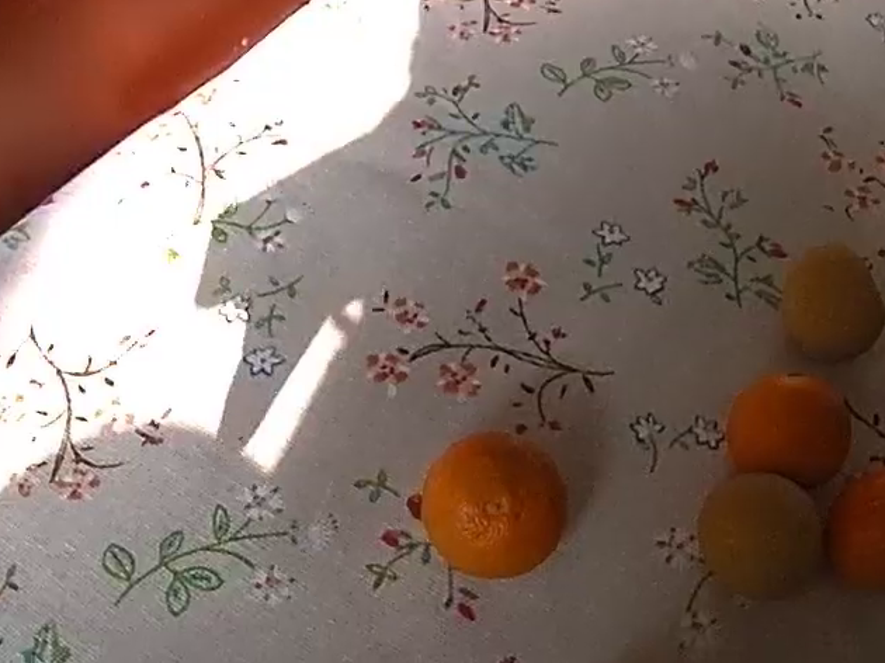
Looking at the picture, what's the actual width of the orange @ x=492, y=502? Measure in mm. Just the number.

31

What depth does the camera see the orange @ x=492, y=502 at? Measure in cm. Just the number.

21.3

